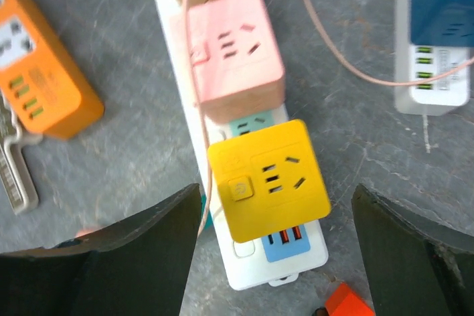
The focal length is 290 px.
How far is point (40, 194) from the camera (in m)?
0.250
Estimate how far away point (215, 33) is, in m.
0.172
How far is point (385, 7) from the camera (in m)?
0.273
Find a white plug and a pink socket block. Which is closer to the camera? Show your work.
White plug: pixel (432, 98), depth ~ 23.3 cm
Pink socket block: pixel (236, 61), depth ~ 16.9 cm
Comparison: 16.9 < 23.3
Closer: pink socket block
